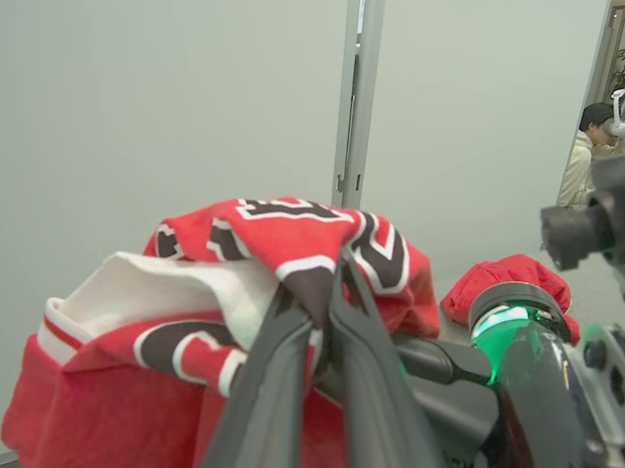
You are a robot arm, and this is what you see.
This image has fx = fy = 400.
Prompt: Depth-wise, how much farther is point (418, 155) than point (581, 299), in cm?
Response: 32.0

Prompt: Depth ordering question: point (353, 76) in front of point (262, 2) relative to the camera?
Response: no

Prompt: Find the distance between point (599, 10) and the camera. (in cm)
Response: 120.1

